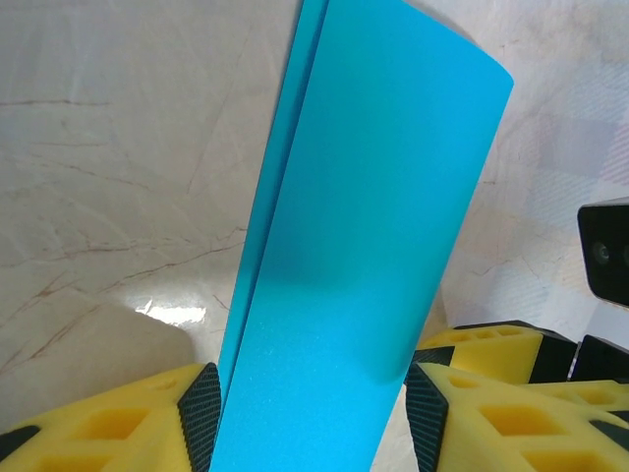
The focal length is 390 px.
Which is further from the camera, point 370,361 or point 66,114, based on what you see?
point 370,361

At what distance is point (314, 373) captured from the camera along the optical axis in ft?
0.411

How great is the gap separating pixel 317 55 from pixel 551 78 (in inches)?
5.83

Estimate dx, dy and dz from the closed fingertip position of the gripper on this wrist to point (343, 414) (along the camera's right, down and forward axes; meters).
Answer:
(0.012, 0.032, 0.053)

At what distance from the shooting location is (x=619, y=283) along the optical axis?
0.512ft

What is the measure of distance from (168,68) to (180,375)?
0.200 ft

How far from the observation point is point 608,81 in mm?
238

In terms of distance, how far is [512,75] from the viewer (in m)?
0.153

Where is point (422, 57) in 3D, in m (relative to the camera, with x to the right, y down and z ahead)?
(0.033, -0.052, 0.110)

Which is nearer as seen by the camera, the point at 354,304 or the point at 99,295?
the point at 99,295

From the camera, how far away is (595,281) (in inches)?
6.62

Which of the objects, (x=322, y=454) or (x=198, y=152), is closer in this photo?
(x=198, y=152)

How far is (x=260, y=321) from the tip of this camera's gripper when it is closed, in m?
0.021

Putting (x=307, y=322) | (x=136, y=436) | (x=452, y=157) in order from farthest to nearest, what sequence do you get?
(x=452, y=157)
(x=307, y=322)
(x=136, y=436)

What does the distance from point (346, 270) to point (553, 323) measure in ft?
1.146

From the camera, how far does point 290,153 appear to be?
9.2cm

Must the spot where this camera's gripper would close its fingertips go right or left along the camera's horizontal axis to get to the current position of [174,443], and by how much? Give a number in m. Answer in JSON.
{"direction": "left", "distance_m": 0.024}

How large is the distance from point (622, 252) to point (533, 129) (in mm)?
68

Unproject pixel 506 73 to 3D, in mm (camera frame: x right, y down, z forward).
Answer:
(75, -62, 145)

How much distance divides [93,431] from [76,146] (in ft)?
0.161

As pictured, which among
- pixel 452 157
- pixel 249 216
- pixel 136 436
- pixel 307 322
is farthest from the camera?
pixel 452 157

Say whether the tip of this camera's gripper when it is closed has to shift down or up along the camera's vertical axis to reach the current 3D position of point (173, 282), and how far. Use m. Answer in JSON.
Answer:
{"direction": "up", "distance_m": 0.025}

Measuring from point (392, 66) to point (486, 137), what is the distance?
0.063 m

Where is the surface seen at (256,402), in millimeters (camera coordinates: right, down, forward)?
(-15, 48, 112)

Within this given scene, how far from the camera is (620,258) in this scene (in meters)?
0.154

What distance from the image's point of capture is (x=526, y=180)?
0.200m

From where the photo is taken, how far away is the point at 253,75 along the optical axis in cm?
8.0
